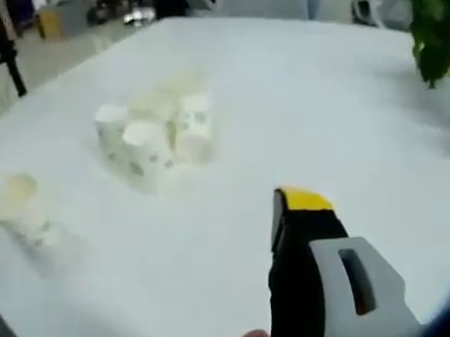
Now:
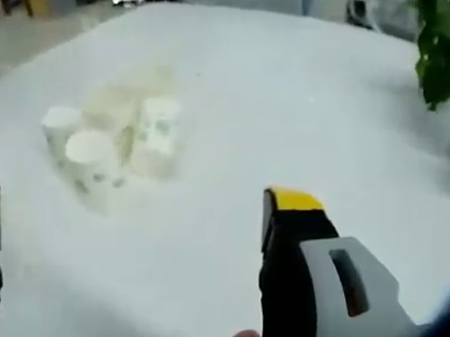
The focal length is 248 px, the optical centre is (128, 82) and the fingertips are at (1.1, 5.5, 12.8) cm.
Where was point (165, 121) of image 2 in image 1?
[202, 112]
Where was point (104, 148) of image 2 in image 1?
[155, 133]
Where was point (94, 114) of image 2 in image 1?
[141, 110]
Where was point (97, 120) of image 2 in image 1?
[144, 114]
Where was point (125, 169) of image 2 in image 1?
[172, 153]
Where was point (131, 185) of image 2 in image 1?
[176, 170]
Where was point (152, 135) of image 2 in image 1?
[193, 124]
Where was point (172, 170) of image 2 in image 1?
[210, 154]
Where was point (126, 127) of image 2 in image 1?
[167, 121]
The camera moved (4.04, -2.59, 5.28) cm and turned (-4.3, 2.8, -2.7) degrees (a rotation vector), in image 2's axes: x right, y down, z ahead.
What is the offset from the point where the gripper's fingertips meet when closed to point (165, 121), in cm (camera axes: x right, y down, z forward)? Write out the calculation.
Same point in image 1: (202, 112)
Lens distortion: small
Without the rotation = (202, 112) rotated by (4.3, -2.8, 2.7) degrees = (188, 96)
Disparity in y = 96 - 121 = -25 px
Pixels from centre = 96 - 82 = 14 px
Depth = (focal length × move down - pixels from centre × move ahead) / disparity = (248 × (-2.59) - 14 × 5.28) / (-25) = (-642.32 - 73.92) / (-25) = -716.24 / (-25) = 28.6 cm
Right of the camera = (x - centre x) × depth / focal length = (165 - 128) × 28.6 / 248 = 4.3 cm
Down from the camera = (y - centre y) × depth / focal length = (121 - 82) × 28.6 / 248 = 4.5 cm
Offset = (right, down, depth) - fingertips = (4.3, 4.5, 28.6) - (1.1, 5.5, 12.8) = (3.2, -1.0, 15.8) cm
Between the fingers? no
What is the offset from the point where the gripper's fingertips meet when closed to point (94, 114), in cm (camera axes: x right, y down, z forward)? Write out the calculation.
Same point in image 1: (141, 110)
Lens distortion: small
Without the rotation = (141, 110) rotated by (4.3, -2.8, 2.7) degrees = (128, 92)
Disparity in x = 128 - 94 = 34 px
Pixels from centre = 128 - 128 = 0 px
Depth = (focal length × move right - pixels from centre × move ahead) / disparity = (248 × 4.04 - 0 × 5.28) / 34 = (1001.92 - 0) / 34 = 1001.92 / 34 = 29.5 cm
Right of the camera = (x - centre x) × depth / focal length = (94 - 128) × 29.5 / 248 = -4.0 cm
Down from the camera = (y - centre y) × depth / focal length = (114 - 82) × 29.5 / 248 = 3.8 cm
Offset = (right, down, depth) - fingertips = (-4.0, 3.8, 29.5) - (1.1, 5.5, 12.8) = (-5.1, -1.7, 16.7) cm
Between the fingers? no
